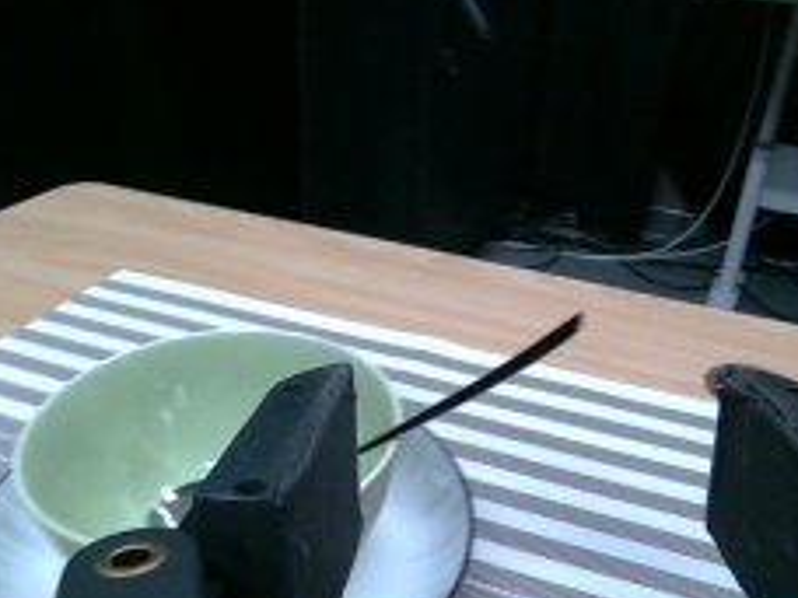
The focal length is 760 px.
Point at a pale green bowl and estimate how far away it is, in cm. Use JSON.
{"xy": [127, 435], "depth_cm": 28.3}
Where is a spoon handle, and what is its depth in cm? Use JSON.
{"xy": [551, 340], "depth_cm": 21.6}
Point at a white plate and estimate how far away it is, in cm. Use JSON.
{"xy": [5, 564], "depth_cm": 26.8}
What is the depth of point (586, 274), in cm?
195.9
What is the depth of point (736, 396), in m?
0.096
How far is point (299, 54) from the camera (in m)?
1.310
